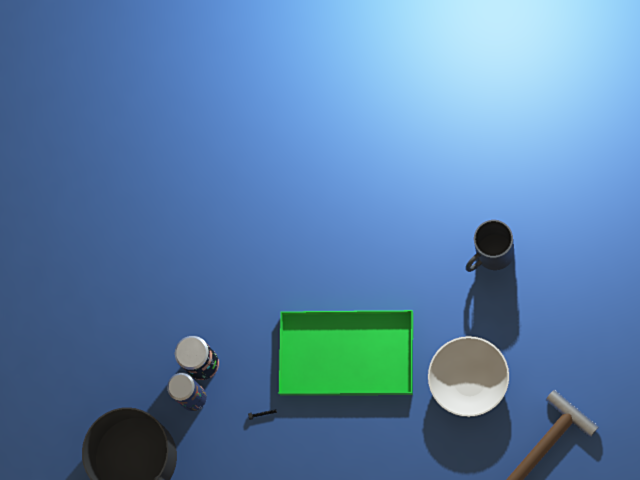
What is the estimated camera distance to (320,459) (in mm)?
3605

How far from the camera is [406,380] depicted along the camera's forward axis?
3.619 m

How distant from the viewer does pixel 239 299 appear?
370.7 cm

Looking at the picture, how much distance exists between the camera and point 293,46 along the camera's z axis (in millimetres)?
3828

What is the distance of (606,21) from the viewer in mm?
3756

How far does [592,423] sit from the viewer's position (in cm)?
353.3

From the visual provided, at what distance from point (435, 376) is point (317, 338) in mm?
250

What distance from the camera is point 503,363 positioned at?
3.566 m

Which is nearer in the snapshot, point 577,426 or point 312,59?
point 577,426

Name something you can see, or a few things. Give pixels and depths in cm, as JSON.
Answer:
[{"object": "bowl", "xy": [468, 376], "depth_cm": 360.5}]

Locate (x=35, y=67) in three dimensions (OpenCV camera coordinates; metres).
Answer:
(-0.596, -0.361, 3.890)

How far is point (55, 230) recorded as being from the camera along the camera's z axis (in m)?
3.793

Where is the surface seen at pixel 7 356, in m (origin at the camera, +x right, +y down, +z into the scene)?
(-0.629, 0.235, 3.738)

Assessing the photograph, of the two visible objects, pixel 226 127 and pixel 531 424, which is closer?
pixel 531 424

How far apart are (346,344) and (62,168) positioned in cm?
70.3

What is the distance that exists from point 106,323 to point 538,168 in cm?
91.9

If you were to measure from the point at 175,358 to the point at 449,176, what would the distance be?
2.166ft
